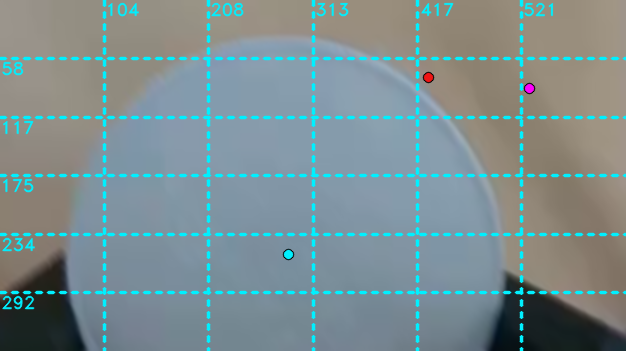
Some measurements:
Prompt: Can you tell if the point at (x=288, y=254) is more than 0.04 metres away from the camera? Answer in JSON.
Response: {"estimate": true}

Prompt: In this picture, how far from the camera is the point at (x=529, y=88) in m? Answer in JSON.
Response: {"estimate_m": 0.210}

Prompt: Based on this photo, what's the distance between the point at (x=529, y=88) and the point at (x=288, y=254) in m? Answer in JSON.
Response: {"estimate_m": 0.147}

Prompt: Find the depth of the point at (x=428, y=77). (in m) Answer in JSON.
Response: {"estimate_m": 0.204}

